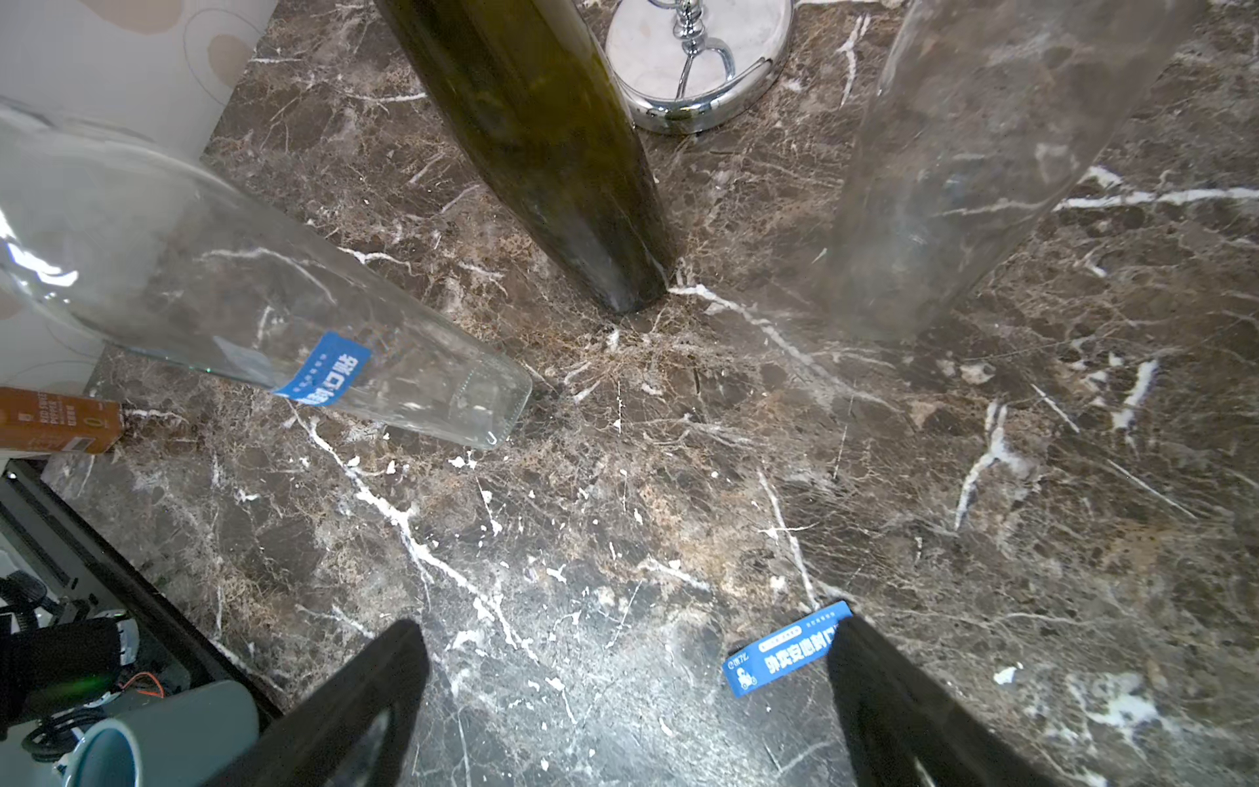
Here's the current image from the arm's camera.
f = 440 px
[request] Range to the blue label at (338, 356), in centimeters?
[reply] 17.6 centimeters
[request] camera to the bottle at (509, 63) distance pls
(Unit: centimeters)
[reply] 14.8 centimeters
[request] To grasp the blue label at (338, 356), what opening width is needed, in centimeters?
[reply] 1.9 centimeters
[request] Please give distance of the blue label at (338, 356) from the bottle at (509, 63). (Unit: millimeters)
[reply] 121 millimeters
